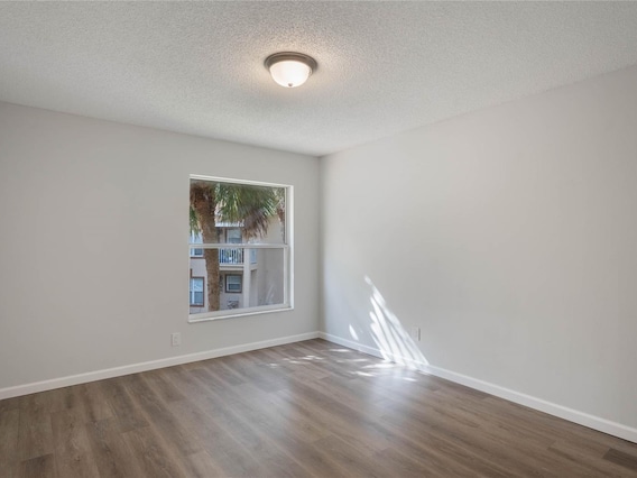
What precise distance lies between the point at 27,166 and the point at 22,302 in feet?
3.85

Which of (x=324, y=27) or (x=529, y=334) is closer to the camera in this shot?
(x=324, y=27)

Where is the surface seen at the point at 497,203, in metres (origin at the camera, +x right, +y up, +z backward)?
(1.55, 0.31, -3.24)

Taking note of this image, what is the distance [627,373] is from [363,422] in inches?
72.0

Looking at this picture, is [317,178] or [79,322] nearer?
[79,322]

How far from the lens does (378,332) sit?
4412 millimetres

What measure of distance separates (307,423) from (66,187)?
298 centimetres

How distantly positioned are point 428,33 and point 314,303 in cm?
382

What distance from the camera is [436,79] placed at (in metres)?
2.75

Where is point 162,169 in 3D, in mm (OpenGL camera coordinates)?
(-1651, 729, -4081)

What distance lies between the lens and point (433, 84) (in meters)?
2.85

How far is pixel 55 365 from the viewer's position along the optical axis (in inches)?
138

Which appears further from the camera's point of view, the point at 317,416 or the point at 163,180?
the point at 163,180

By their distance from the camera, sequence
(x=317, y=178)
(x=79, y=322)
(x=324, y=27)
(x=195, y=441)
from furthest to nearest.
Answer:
(x=317, y=178) > (x=79, y=322) > (x=195, y=441) > (x=324, y=27)

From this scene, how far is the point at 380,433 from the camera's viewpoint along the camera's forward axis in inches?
104

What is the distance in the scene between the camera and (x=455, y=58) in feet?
8.03

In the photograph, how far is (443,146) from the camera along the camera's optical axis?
145 inches

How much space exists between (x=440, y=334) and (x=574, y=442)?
1.39 meters

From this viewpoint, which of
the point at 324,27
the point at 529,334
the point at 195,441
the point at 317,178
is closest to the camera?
the point at 324,27

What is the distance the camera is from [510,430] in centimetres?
264

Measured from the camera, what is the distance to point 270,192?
5.07m

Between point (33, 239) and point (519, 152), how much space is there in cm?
423

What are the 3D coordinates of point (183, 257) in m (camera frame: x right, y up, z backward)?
(-1.47, -0.20, -4.20)
